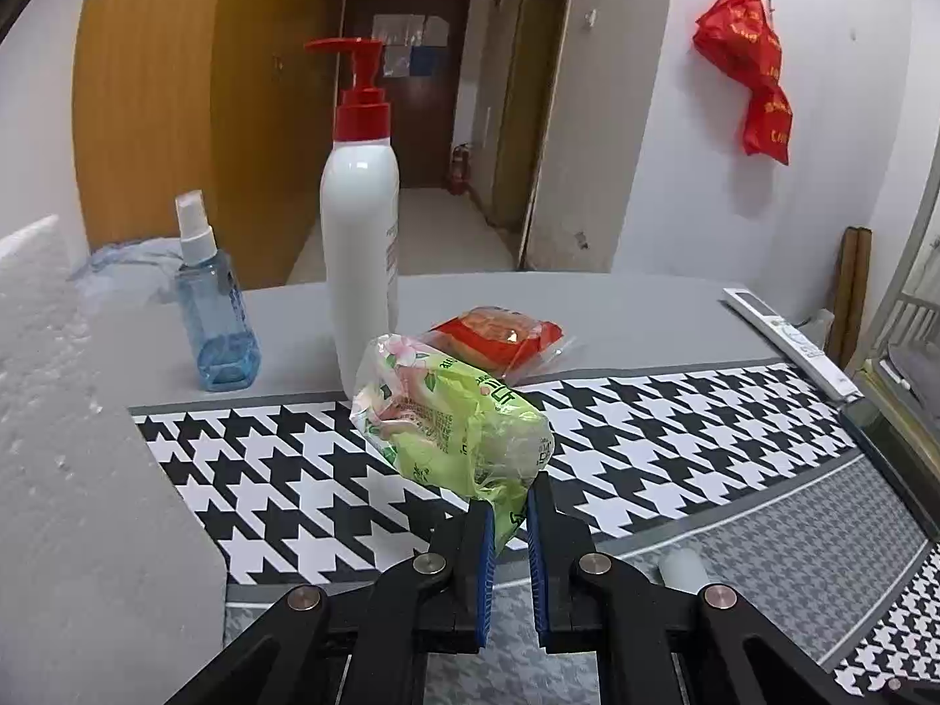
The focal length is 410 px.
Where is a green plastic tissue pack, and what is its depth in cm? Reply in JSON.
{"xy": [441, 421], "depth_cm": 11.9}
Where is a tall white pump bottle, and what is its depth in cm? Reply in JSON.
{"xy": [360, 178], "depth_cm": 16.2}
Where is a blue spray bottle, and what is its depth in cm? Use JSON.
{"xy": [224, 346], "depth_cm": 21.9}
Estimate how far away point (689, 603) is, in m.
0.068
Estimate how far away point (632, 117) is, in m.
1.060
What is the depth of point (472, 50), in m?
2.658
